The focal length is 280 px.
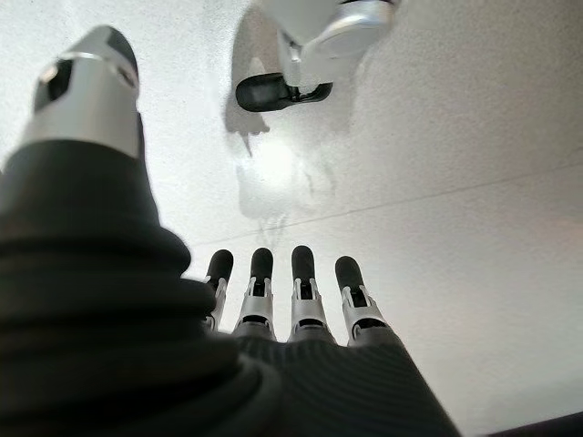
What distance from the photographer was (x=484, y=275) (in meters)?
0.777

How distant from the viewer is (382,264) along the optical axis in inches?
29.09

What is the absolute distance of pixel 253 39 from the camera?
22.96 inches

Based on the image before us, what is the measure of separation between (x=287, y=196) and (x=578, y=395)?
1154mm

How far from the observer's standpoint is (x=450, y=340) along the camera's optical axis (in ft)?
2.668

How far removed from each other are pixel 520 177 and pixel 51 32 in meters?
1.065

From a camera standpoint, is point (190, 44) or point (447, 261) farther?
point (447, 261)

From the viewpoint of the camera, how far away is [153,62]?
1.876 ft

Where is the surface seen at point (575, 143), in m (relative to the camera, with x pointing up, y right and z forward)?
(0.145, 0.736, 0.712)

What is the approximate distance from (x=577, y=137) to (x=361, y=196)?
54.2 centimetres

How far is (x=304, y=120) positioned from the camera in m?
0.634

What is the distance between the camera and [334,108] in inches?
25.01

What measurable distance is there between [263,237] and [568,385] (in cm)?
108.0

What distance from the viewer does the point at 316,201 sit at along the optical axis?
682mm

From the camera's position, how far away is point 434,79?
2.118 ft

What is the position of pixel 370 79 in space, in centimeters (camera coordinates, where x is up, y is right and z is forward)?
(26.8, 21.3, 63.0)

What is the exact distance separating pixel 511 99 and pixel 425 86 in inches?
8.24

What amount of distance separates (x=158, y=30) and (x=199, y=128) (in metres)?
0.192

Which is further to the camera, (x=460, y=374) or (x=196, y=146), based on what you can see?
(x=460, y=374)

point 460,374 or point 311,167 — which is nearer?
point 311,167

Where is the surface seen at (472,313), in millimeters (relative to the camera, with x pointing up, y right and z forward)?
(-303, 546, 801)
